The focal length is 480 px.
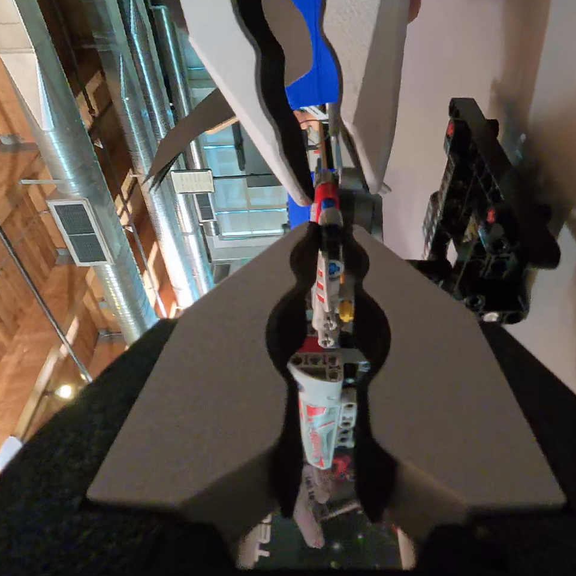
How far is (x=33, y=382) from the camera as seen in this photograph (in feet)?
13.385

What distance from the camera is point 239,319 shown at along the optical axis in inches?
3.84

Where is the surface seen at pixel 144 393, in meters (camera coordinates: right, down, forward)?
(-0.023, 0.017, 0.083)

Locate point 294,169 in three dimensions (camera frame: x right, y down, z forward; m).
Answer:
(0.003, -0.039, 0.157)

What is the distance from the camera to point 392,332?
92 mm

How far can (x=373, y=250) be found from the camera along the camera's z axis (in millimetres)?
118

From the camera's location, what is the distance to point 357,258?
0.117 metres

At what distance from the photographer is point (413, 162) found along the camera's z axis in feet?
1.066

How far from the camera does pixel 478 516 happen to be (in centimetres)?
6.2

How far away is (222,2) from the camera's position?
146 mm

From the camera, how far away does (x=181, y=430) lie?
0.250 ft
